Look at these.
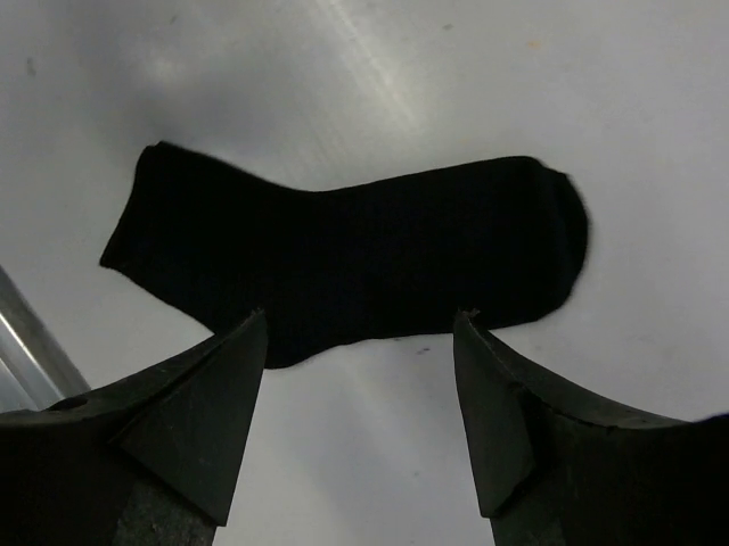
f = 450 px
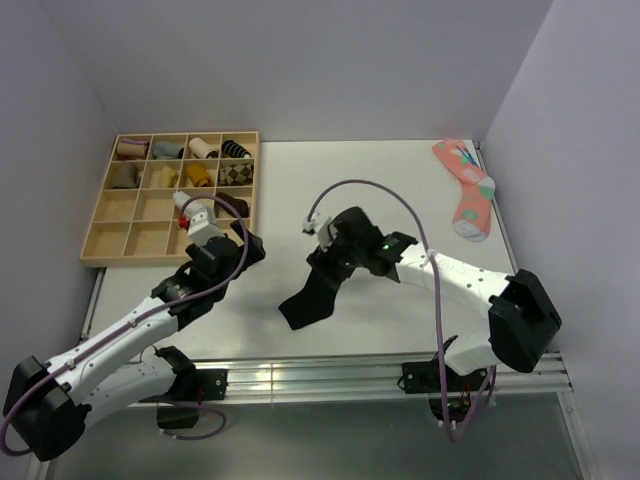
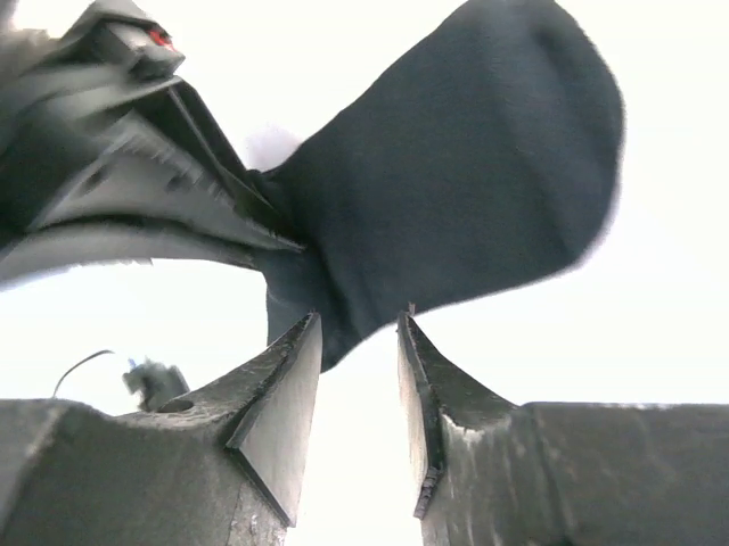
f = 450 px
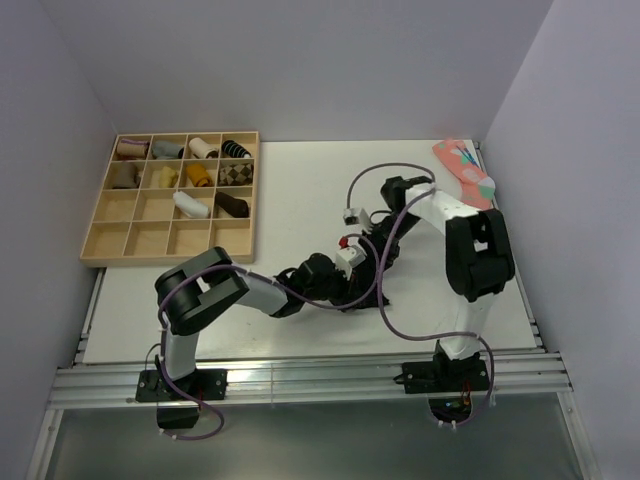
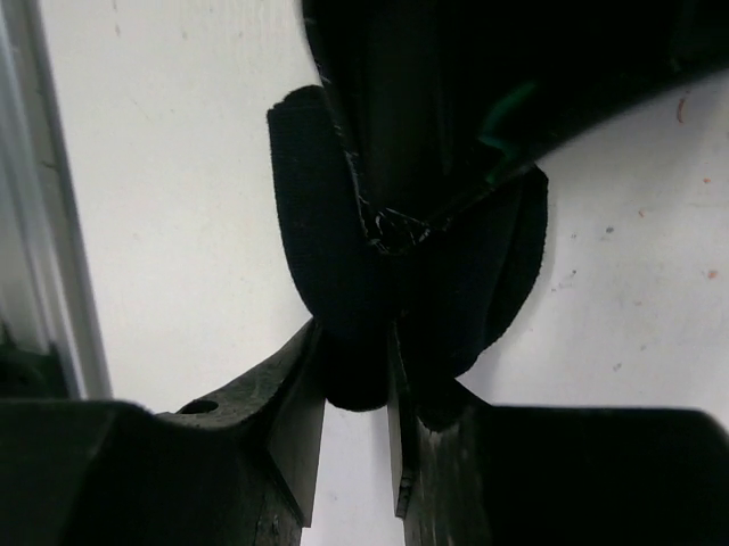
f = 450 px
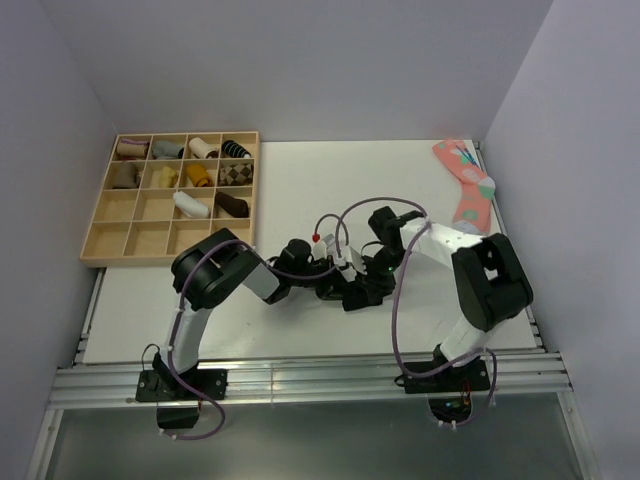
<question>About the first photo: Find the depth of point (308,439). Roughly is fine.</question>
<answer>26 cm.</answer>
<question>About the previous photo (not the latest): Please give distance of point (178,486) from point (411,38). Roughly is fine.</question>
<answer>8 cm.</answer>
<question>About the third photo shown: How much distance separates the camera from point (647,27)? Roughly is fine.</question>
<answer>11 cm.</answer>
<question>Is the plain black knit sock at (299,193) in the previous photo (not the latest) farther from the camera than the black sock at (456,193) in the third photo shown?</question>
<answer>No.</answer>
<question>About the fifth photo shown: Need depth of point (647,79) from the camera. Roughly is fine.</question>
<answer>7 cm.</answer>
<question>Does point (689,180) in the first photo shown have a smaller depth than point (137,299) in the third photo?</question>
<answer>Yes.</answer>
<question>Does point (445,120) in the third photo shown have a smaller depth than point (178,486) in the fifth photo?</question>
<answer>No.</answer>
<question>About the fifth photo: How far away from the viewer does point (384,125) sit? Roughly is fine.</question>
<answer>10 cm.</answer>
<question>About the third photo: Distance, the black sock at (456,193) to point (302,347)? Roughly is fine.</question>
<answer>8 cm.</answer>
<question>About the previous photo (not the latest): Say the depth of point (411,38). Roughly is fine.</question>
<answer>9 cm.</answer>
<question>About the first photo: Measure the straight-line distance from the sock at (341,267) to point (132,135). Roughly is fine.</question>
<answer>13 cm.</answer>
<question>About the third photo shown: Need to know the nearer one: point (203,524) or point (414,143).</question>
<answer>Point (203,524).</answer>
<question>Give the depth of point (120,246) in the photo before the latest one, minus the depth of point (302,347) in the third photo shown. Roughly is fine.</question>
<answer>6 cm.</answer>
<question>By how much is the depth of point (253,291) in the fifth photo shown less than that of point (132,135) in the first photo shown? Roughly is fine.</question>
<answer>6 cm.</answer>
